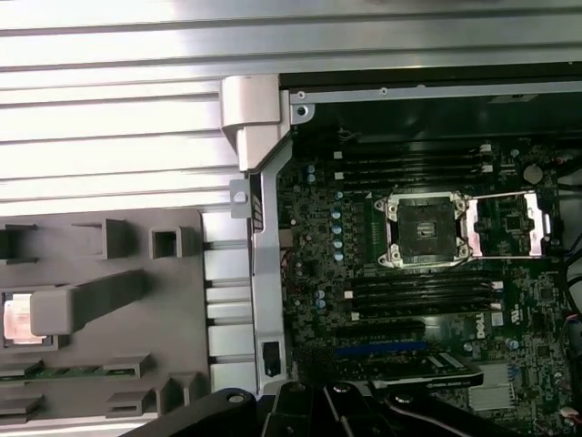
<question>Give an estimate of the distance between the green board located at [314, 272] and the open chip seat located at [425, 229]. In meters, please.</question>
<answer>0.120 m</answer>
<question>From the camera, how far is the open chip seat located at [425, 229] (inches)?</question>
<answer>14.3 in</answer>
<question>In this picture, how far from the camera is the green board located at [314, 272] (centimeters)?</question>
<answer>36.0 cm</answer>
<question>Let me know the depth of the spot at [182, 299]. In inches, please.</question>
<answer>14.7 in</answer>
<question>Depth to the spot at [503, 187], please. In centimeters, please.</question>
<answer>36.9 cm</answer>
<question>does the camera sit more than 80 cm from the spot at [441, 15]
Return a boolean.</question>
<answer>false</answer>
